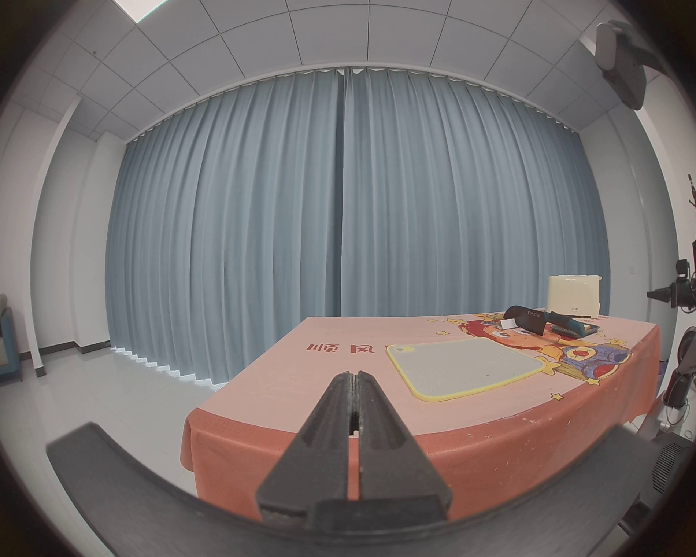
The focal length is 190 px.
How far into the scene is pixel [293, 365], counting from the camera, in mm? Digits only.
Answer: 304
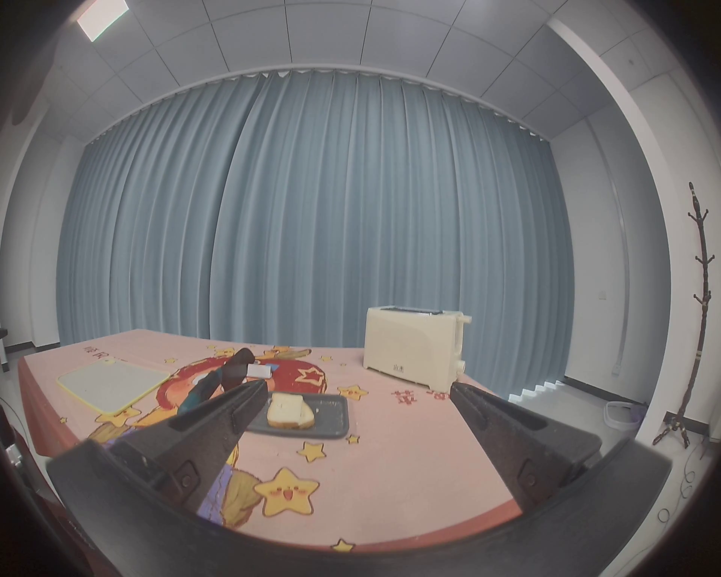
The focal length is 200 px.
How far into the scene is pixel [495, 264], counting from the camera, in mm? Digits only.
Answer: 1242
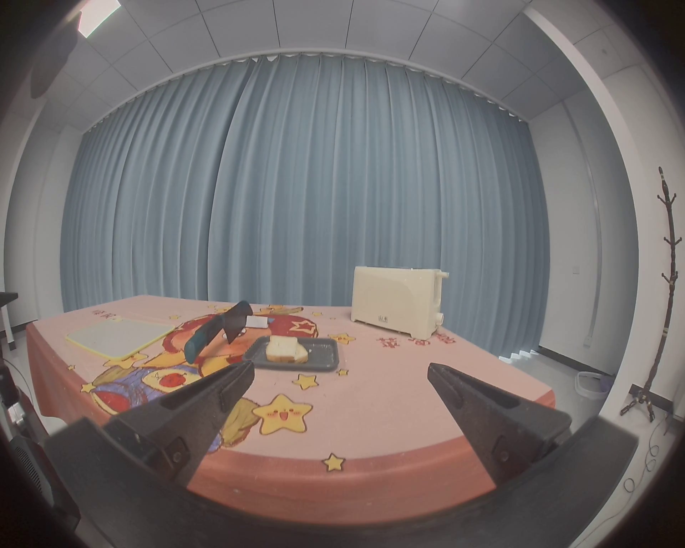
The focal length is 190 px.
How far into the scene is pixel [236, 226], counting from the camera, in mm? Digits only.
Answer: 1084
